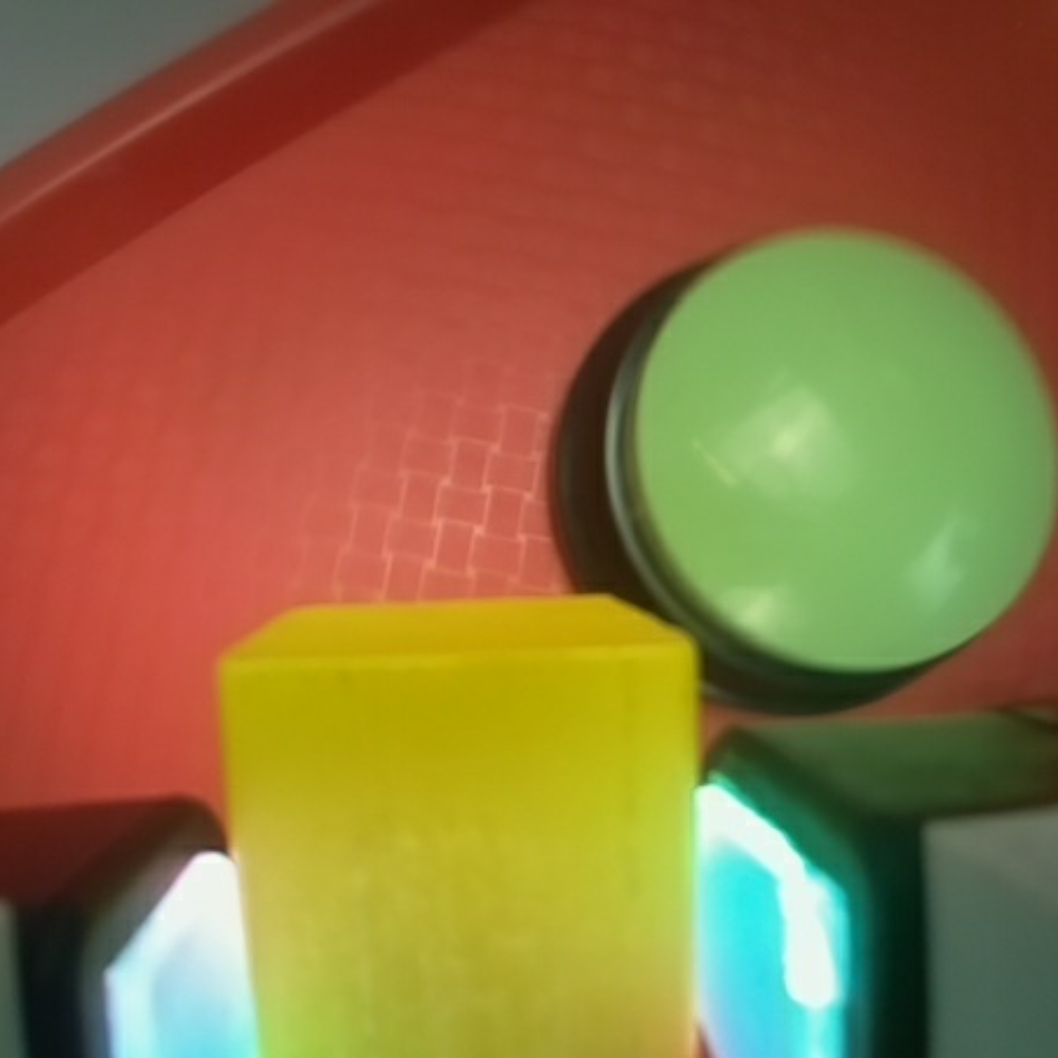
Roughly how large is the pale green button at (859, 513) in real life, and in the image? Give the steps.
Real size: about 7.1 cm
Opposite edges: (706, 265), (947, 656)
Size in pixels = sqrt((947 - 706)^2 + (656 - 265)^2) = 459 px
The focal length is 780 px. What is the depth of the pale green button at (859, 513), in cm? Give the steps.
Distance = focal length * real size / size in pixels = 780 * 7.1 / 459 = 12.1 cm
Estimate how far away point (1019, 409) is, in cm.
11.7
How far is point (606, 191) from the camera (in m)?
0.158
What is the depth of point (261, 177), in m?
0.154
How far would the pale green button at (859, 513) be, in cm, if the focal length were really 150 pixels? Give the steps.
Distance = focal length * real size / size in pixels = 150 * 7.1 / 459 = 2.3 cm
